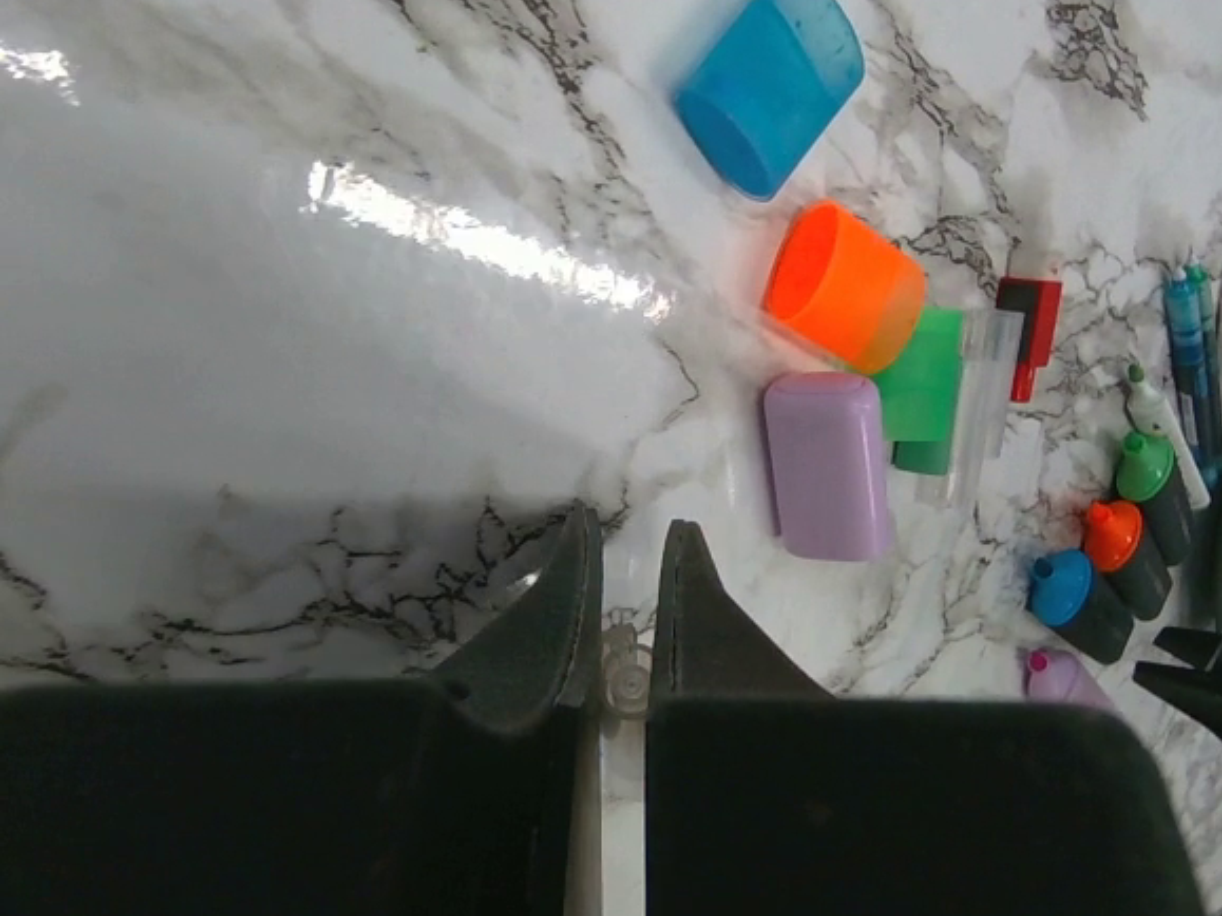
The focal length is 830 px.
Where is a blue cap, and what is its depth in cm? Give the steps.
Location: (1062, 577)
Edge pixels: (1061, 551), (1061, 623)
Apparent span = 623 − 551 = 72 px
Physical span ≈ 2.3 cm
Depth = focal length × physical span ÷ apparent span = 830 × 2.3 ÷ 72 = 26.5 cm
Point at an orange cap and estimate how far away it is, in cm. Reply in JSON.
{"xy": [847, 288], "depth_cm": 16.2}
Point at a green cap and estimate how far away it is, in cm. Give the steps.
Location: (1147, 454)
Edge pixels: (1137, 500), (1152, 438)
Apparent span = √((1152 − 1137)² + (500 − 438)²) = 64 px
Physical span ≈ 2.3 cm
Depth = focal length × physical span ÷ apparent span = 830 × 2.3 ÷ 64 = 29.8 cm
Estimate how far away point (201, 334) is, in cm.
10.6
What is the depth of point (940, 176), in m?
0.20
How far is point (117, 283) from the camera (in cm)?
9.9
